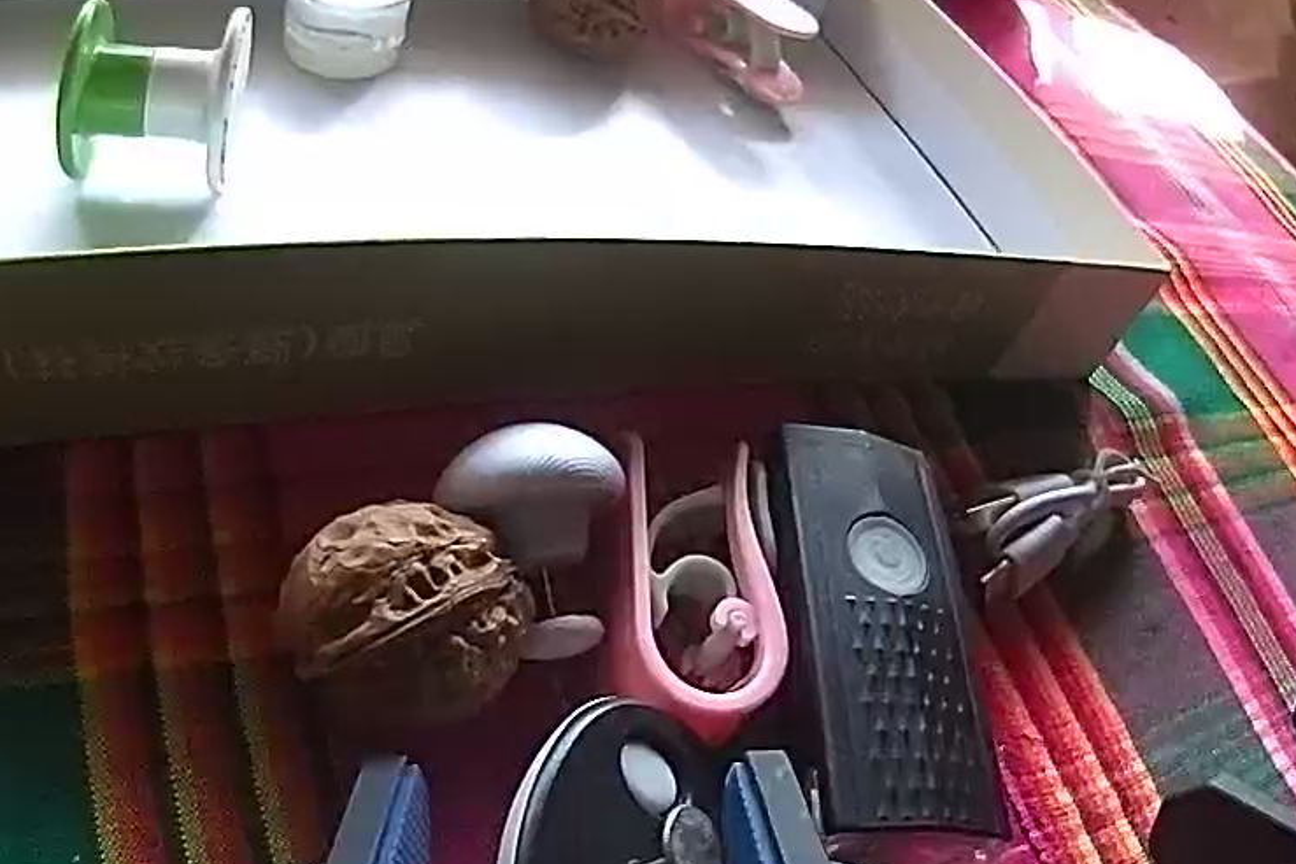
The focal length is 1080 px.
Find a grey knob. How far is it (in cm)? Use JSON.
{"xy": [530, 477], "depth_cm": 13.8}
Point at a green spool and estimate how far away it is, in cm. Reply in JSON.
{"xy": [153, 109], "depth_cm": 16.5}
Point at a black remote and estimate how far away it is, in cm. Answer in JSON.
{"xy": [881, 635], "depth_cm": 13.6}
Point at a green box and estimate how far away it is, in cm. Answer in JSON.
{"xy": [486, 346], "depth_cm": 15.8}
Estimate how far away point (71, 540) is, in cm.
13.8
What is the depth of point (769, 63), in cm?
25.2
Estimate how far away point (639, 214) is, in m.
0.216
